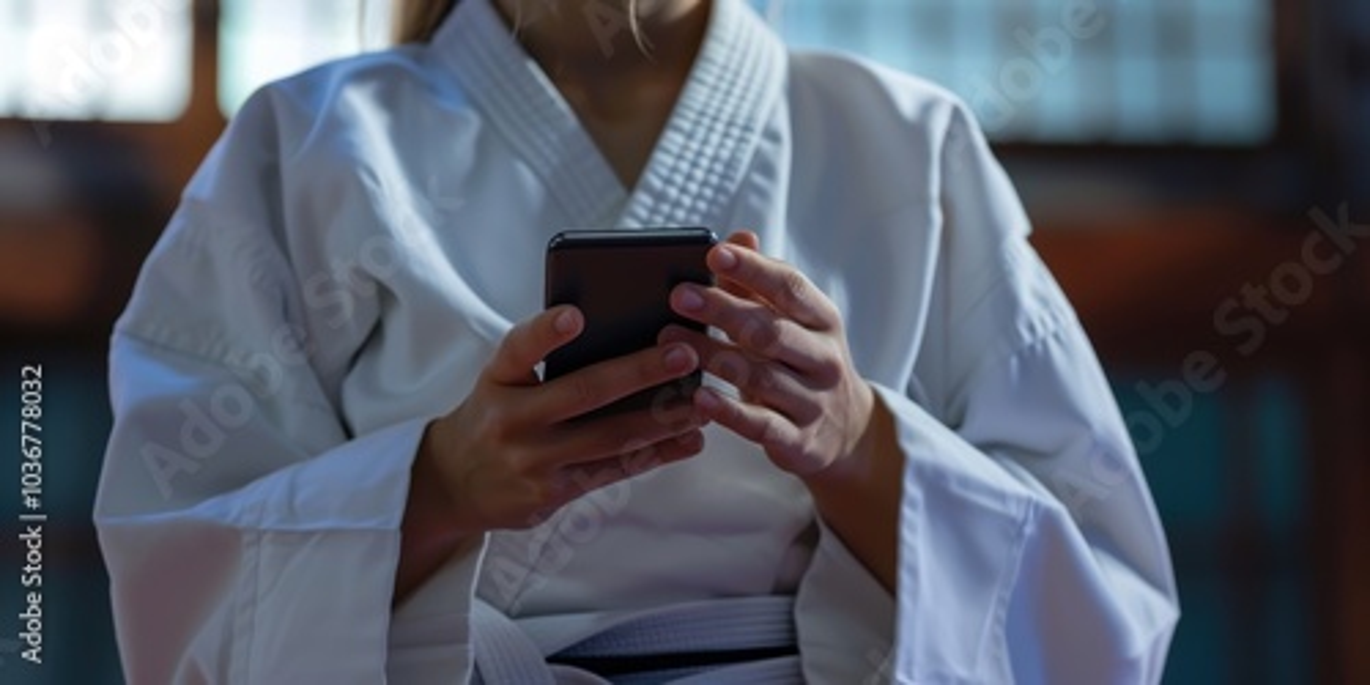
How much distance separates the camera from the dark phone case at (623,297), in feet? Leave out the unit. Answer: 4
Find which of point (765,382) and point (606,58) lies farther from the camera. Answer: point (606,58)
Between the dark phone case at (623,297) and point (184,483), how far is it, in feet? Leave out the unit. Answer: 1
